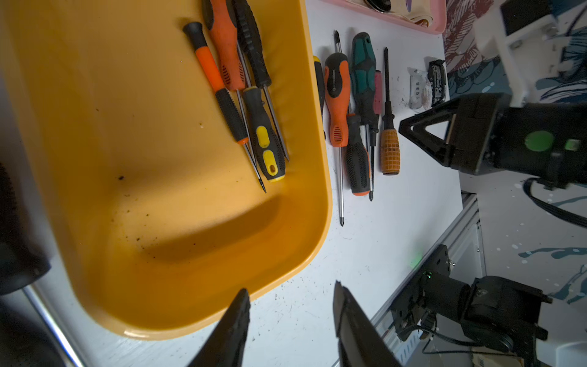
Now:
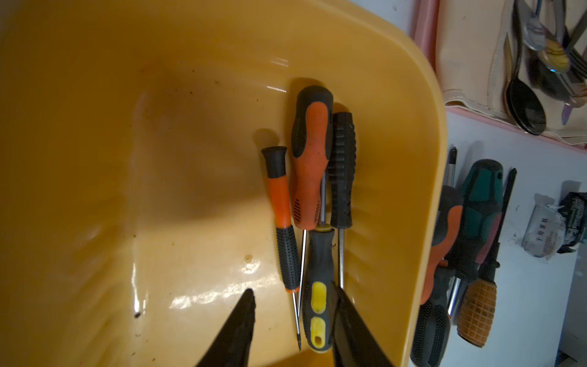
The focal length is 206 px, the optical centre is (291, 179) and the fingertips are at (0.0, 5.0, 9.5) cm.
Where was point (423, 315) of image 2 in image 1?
[349, 154]
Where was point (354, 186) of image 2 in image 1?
[263, 52]
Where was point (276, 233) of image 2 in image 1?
[215, 98]
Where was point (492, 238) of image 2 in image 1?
[382, 96]
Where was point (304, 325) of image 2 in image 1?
[259, 163]
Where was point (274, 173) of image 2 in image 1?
[197, 44]
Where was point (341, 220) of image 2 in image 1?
[261, 77]
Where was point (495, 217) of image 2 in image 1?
[375, 72]
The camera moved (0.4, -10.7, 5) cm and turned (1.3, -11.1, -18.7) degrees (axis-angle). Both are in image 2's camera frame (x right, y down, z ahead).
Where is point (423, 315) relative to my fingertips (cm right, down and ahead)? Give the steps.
In image 1: (349, 154)
Lens distortion: small, but non-square pixels can throw off triangulation
Depth ≈ 18.8 cm
Right of the camera ≈ 12.0 cm
Down from the camera ≈ 11.6 cm
From the fingertips = (right, down, depth) - fingertips = (12.0, 11.6, 18.8) - (0.0, 5.0, 9.5) = (12.0, 6.6, 9.3) cm
Between the fingers? no
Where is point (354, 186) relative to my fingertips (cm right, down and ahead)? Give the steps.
In image 1: (263, 52)
Lens distortion: small, but non-square pixels can throw off triangulation
Depth ≈ 14.2 cm
Right of the camera = (x - centre x) · depth / focal length = (354 - 291) · 14.2 / 206 = 4.3 cm
Down from the camera = (y - centre y) · depth / focal length = (186 - 179) · 14.2 / 206 = 0.5 cm
From the fingertips = (right, down, depth) - fingertips = (4.3, 0.5, 14.2) - (0.0, 5.0, 9.5) = (4.3, -4.5, 4.7) cm
Between the fingers? no
